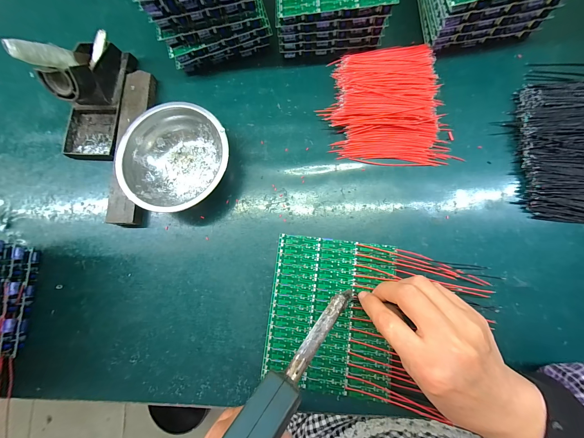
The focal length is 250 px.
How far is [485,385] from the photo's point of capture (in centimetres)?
17.3

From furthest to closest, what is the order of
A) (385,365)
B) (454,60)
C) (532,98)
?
1. (454,60)
2. (532,98)
3. (385,365)

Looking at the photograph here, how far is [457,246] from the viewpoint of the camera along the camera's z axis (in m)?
0.267

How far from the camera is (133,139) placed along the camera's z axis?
0.959 feet

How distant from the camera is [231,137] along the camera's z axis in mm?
318

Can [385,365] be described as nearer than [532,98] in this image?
Yes

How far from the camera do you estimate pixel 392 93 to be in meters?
0.280

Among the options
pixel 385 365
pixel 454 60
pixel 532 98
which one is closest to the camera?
pixel 385 365

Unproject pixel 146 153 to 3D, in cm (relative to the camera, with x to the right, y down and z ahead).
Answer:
(-18.0, -8.1, 30.6)

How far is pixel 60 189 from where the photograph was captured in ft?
1.076

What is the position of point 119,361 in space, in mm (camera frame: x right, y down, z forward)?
(-196, 163, 281)

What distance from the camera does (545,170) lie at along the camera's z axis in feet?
0.839

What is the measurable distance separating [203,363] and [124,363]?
0.093 m

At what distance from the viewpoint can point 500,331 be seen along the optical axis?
248 mm

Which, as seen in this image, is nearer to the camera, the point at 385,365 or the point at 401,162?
the point at 385,365

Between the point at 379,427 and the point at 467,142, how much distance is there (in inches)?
13.71

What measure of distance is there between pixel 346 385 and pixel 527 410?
13.5cm

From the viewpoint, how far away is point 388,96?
28.0cm

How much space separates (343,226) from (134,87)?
324 millimetres

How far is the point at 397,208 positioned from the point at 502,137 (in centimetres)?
14.4

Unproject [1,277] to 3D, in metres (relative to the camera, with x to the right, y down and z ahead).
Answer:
(-0.328, 0.066, 0.279)

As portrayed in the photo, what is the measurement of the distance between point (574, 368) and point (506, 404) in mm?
84

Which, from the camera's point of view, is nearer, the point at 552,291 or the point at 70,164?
the point at 552,291
